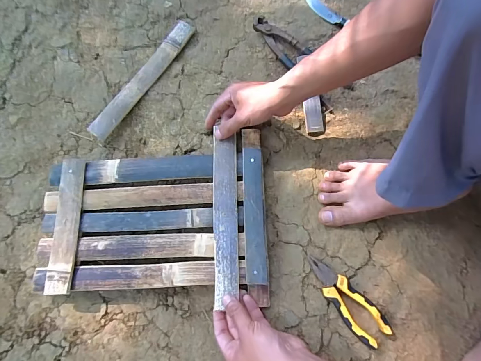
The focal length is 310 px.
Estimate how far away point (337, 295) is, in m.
0.459
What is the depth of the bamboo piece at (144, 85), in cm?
57.7
